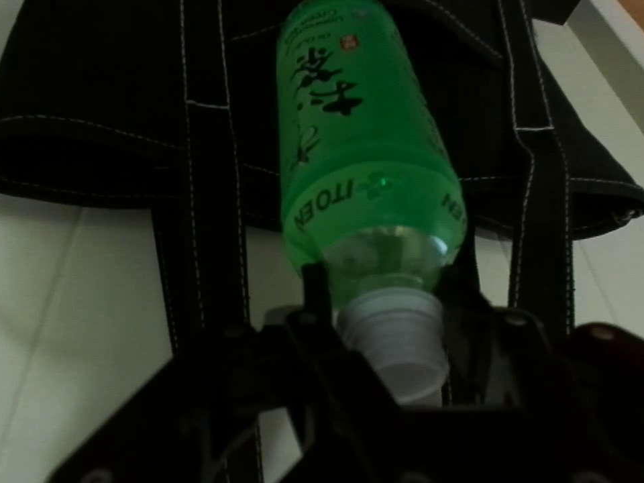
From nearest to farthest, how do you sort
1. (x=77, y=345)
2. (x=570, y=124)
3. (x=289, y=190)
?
(x=289, y=190) → (x=77, y=345) → (x=570, y=124)

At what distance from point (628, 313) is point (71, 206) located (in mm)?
448

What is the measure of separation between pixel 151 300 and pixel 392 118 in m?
0.203

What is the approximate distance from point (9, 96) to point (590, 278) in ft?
1.492

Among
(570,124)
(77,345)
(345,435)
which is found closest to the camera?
(345,435)

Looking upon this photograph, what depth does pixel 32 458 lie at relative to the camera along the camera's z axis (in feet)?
0.780

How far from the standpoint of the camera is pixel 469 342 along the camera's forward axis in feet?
0.457

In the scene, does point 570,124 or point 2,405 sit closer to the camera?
point 2,405

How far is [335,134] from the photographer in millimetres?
176

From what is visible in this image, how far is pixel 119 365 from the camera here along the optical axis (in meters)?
0.277

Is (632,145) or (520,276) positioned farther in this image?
(632,145)

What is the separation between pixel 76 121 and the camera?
0.251 meters

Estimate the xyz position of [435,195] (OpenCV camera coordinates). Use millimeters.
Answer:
(37, -15, 165)

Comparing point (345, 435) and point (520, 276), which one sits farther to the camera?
point (520, 276)

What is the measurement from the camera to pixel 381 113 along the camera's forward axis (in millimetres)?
178

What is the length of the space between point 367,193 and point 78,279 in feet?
0.728

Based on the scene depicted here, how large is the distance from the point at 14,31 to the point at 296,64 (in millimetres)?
193

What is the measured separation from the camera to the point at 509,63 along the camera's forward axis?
347mm

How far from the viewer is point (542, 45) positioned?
70.8 centimetres

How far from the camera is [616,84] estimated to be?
0.682 m

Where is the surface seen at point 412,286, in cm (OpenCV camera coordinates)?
(2.8, 1.4, 15.5)

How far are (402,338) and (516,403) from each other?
0.150 ft

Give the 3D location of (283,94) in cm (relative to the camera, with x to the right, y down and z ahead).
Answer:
(-1.7, -6.5, 21.6)
